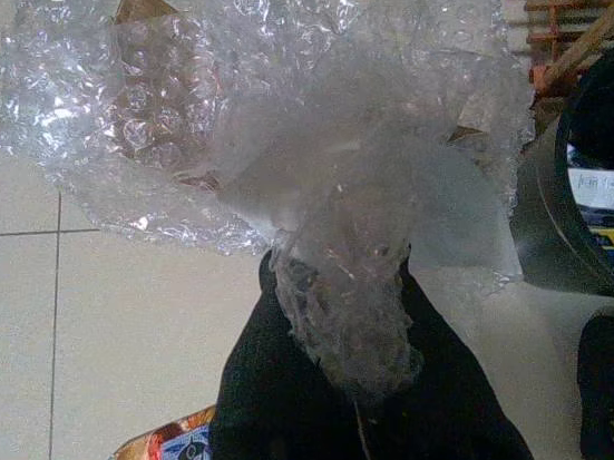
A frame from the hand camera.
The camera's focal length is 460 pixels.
Q1. Taking 30 centimeters as the threshold, is the spot at (135,153) beyond it from the camera?
A1. no

Q2. If I'm looking through this camera, how far away is the white tiled floor near (6,343)? Round it. Answer in a sentence.
A2. The distance from the camera to the white tiled floor near (6,343) comes out to 67 centimeters.

Q3. Between the spot at (299,295) and the spot at (39,236), how much farther out is the latter? Round it. Answer in a sentence.
A3. Relative to the spot at (299,295), the spot at (39,236) is further back by 62 centimeters.

Q4. Need to know the nearer one: the spot at (88,35) or the spot at (342,352). Answer in a sentence.
A4. Looking at the spot at (88,35) and the spot at (342,352), what sits nearer the lens is the spot at (342,352).

Q5. Need to know if the spot at (96,400) is further from the camera than the spot at (46,129).
A5. yes

